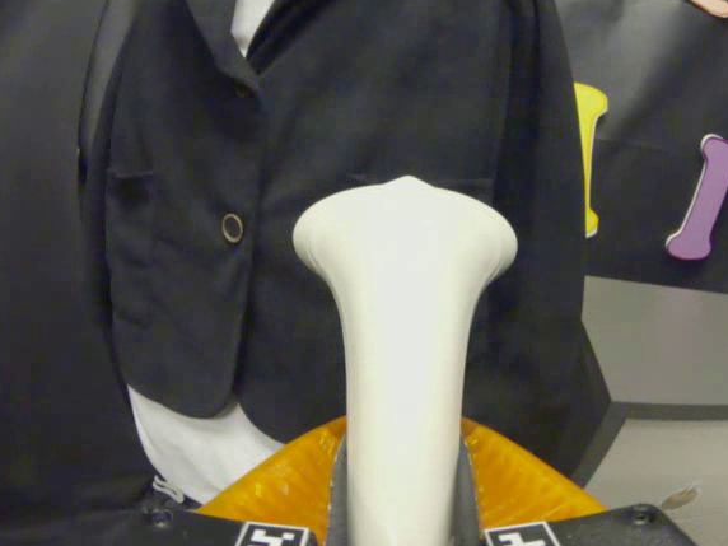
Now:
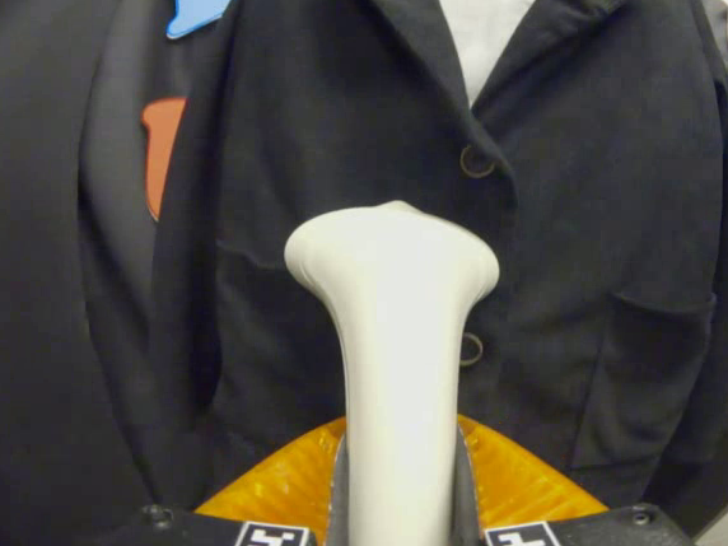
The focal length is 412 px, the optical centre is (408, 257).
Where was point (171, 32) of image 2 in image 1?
hidden
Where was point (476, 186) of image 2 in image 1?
[237, 107]
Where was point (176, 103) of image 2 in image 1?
hidden
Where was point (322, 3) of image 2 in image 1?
[169, 6]
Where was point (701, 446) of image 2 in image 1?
[547, 379]
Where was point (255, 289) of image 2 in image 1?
[122, 198]
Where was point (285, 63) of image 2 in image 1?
[147, 51]
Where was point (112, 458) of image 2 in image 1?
[112, 405]
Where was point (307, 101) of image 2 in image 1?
[154, 73]
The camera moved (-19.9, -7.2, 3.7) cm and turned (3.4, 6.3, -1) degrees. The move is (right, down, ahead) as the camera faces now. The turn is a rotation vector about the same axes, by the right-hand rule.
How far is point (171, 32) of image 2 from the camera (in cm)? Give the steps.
Same point in image 1: hidden, so can't triangulate
Depth ≈ 58.9 cm
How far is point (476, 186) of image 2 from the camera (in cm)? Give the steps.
Same point in image 1: (237, 107)
Lens distortion: too large to triangulate
Depth ≈ 23.1 cm
